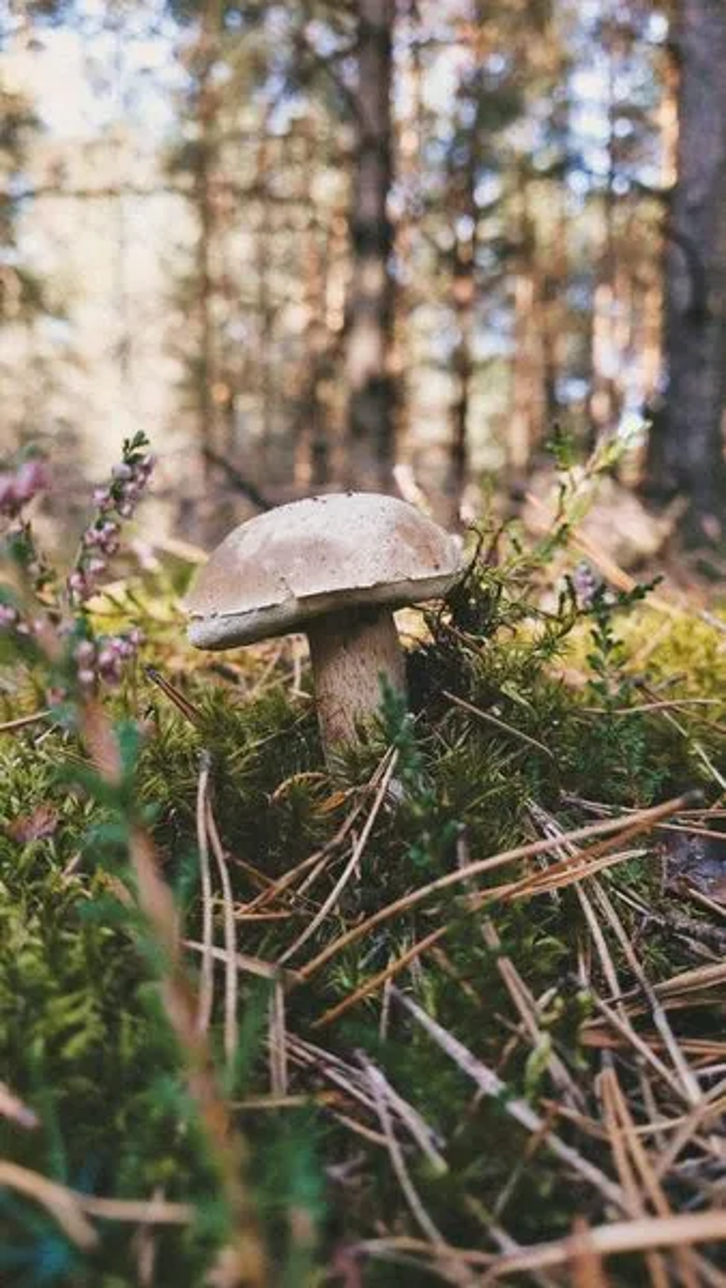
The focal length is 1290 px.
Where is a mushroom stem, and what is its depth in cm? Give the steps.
Location: (353, 668)
Edge pixels: (329, 758), (368, 608)
Apparent span = √((368 − 329)² + (758 − 608)²) = 155 px
True span ≈ 3.7 cm
Distance from the camera = focal length × true span / apparent span = 1290 × 3.7 / 155 = 30.8 cm
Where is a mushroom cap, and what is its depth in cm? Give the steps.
Location: (318, 567)
Edge pixels: (185, 602), (447, 533)
Apparent span = √((447 − 185)² + (602 − 533)²) = 271 px
True span ≈ 6.0 cm
Distance from the camera = focal length × true span / apparent span = 1290 × 6.0 / 271 = 28.6 cm
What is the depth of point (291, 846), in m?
0.288
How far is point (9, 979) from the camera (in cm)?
23.4
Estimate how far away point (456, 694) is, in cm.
32.8
